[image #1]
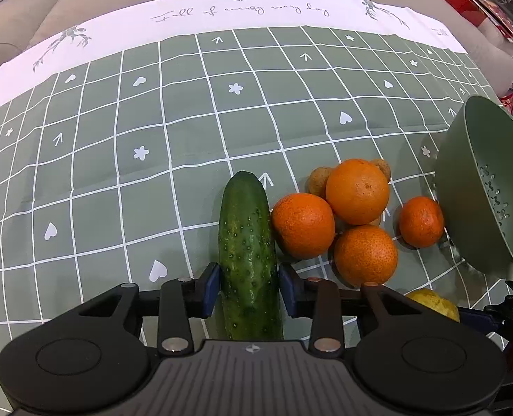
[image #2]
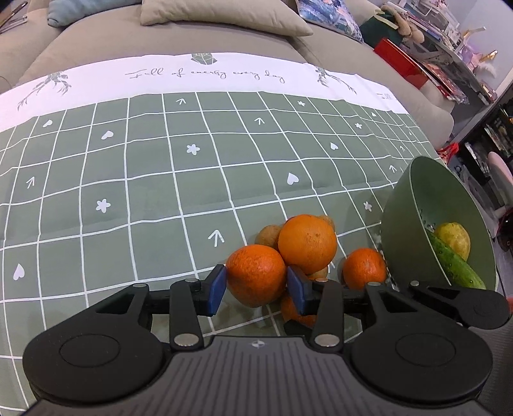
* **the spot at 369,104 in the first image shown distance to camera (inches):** 9.6
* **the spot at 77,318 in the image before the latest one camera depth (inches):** 2.4
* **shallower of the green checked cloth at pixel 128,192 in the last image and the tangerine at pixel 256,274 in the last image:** tangerine
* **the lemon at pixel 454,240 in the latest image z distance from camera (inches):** 8.7
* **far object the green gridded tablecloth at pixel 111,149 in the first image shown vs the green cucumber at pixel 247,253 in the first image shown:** green gridded tablecloth
